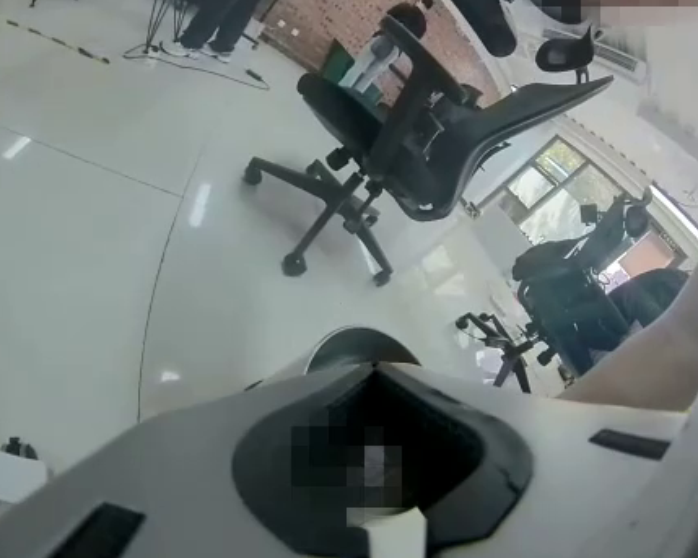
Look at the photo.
The scene depth at the surface at [194, 61] is 1.03 m.
Looking at the surface at [516, 355] and the surface at [487, 246], what sits nearer the lens is the surface at [516, 355].
Going straight from the surface at [314, 36] to the surface at [524, 170] covers 4.84 m.
The surface at [314, 36] is at a depth of 2.73 m.
Of the surface at [524, 170] and the surface at [458, 246], the camera is closer to the surface at [458, 246].
